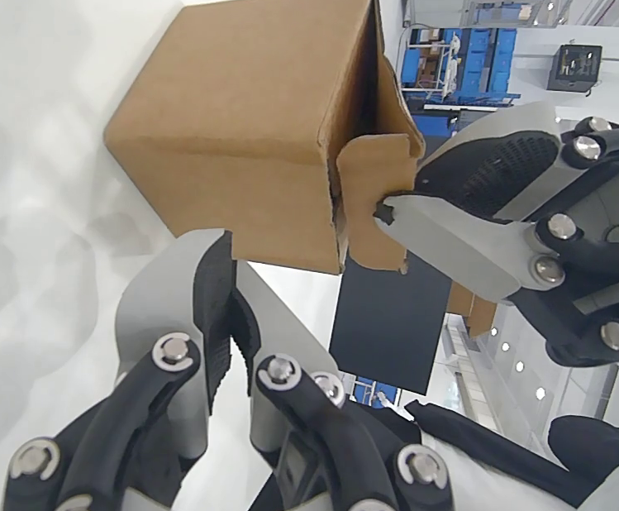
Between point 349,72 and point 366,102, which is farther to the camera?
point 366,102

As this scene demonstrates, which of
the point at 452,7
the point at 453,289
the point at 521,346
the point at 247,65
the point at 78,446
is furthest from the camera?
the point at 521,346

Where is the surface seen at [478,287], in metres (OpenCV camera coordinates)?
(0.059, 0.011, 0.151)

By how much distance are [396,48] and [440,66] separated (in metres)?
1.38

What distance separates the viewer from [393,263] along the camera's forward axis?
0.581 feet

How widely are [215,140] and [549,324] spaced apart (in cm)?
13.0

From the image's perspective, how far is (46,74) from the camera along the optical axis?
109 mm

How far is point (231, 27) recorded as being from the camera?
0.499 feet

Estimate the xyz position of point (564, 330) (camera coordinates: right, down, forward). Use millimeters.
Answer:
(86, 26, 149)

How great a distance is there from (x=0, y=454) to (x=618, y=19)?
903.3cm

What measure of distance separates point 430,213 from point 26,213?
0.432 ft

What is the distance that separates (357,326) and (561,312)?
3.677ft

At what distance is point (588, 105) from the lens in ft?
23.40

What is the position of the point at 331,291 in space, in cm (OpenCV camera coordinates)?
(3.4, 5.6, 63.4)

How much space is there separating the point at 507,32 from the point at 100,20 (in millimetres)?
8232

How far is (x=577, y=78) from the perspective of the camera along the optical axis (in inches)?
274.70

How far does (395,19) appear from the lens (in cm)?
547.4

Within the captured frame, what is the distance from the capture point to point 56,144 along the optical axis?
0.12 meters

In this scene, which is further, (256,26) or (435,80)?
(435,80)

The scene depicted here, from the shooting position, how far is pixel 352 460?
0.07m

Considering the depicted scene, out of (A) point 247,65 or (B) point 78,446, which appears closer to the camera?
(B) point 78,446

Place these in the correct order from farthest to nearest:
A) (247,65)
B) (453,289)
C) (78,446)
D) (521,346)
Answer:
(521,346)
(453,289)
(247,65)
(78,446)

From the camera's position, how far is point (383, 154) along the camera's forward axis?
5.36 inches
